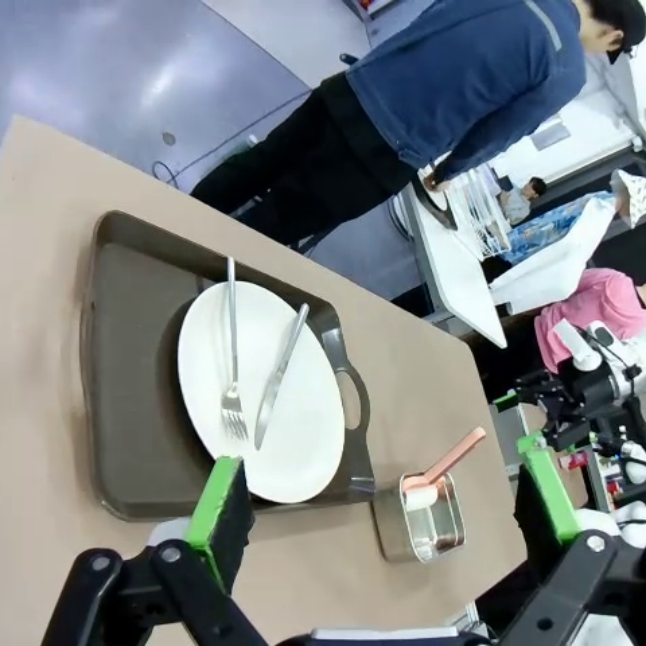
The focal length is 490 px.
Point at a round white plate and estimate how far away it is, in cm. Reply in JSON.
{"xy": [295, 463], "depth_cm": 52.5}
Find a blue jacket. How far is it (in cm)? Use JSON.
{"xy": [466, 81], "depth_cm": 99.7}
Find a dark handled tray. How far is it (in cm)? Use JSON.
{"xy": [152, 463], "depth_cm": 38.3}
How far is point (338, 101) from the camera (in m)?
1.093
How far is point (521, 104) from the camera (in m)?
1.042
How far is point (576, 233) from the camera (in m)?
1.991
